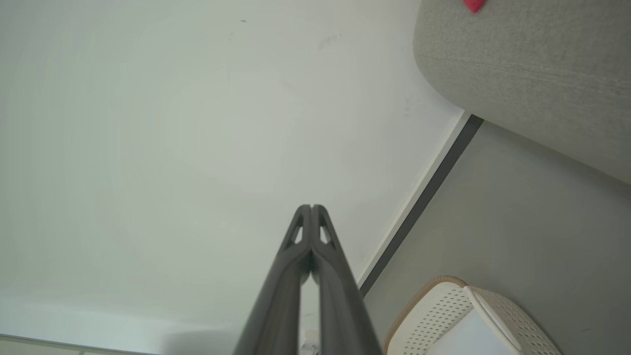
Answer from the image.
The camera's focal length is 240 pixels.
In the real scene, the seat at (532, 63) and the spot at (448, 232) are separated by 515mm, point to point.
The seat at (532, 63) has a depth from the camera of 180mm.
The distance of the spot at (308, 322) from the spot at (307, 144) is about 741mm.
